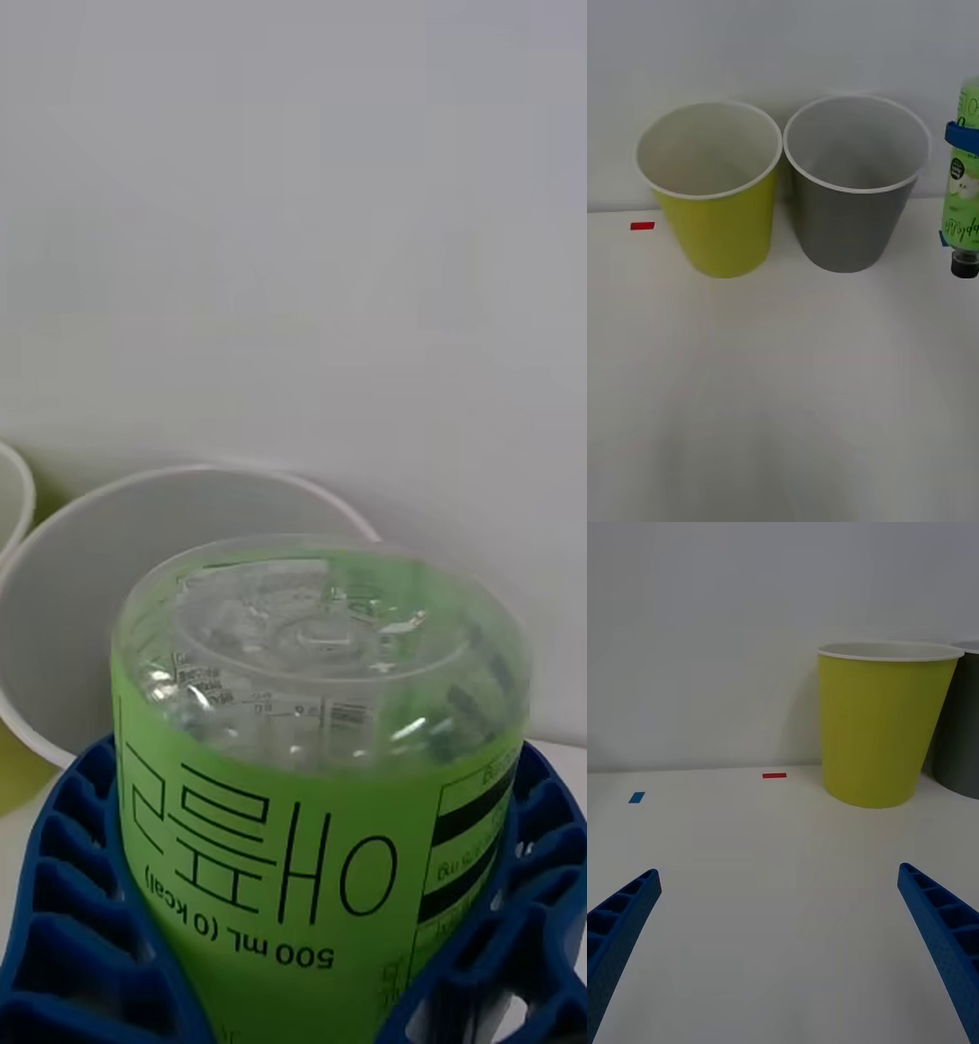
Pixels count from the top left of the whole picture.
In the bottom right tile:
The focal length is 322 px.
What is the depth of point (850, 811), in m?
0.49
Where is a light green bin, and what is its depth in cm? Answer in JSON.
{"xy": [882, 727], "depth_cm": 42.6}
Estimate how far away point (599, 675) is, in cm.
55.0
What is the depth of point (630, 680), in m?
0.56
